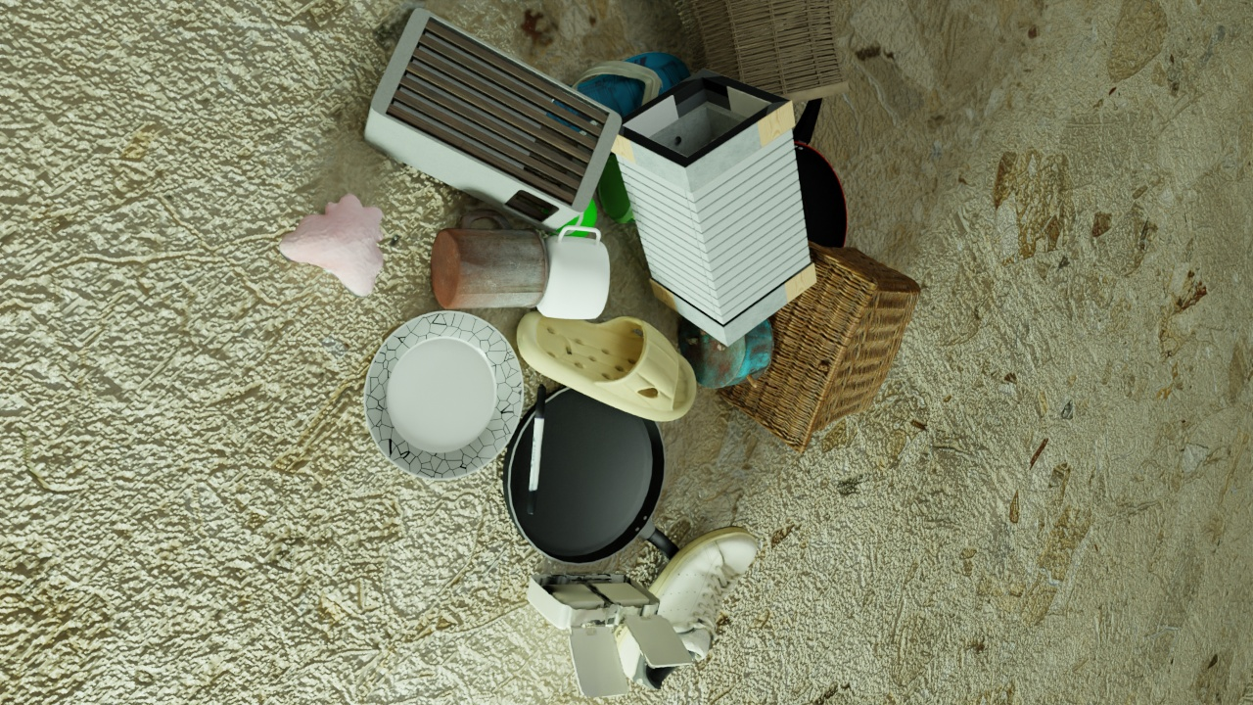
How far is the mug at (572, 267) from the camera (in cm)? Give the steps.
Edge pixels: (572, 225), (572, 319)
Real size parallel to the image plane ≈ 10.7 cm
Size in the image = 319 - 225 = 94 px
Focal length ≈ 900 px
Distance from the camera = focal length × real size / size in the image = 900 × 10.7 / 94 = 102.4 cm
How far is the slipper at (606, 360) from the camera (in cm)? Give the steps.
Edge pixels: (521, 319), (696, 394)
Real size parallel to the image plane ≈ 23.0 cm
Size in the image = √((696 - 521)² + (394 - 319)²) = 190 px
Distance from the camera = focal length × real size / size in the image = 900 × 23.0 / 190 = 108.9 cm
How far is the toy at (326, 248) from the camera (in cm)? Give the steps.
Edge pixels: (281, 238), (374, 287)
Real size parallel to the image plane ≈ 10.7 cm
Size in the image = √((374 - 281)² + (287 - 238)²) = 105 px
Distance from the camera = focal length × real size / size in the image = 900 × 10.7 / 105 = 91.7 cm
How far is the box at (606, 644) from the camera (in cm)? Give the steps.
Edge pixels: (554, 575), (624, 694)
Real size parallel to the image plane ≈ 16.2 cm
Size in the image = √((624 - 554)² + (694 - 575)²) = 138 px
Distance from the camera = focal length × real size / size in the image = 900 × 16.2 / 138 = 105.7 cm
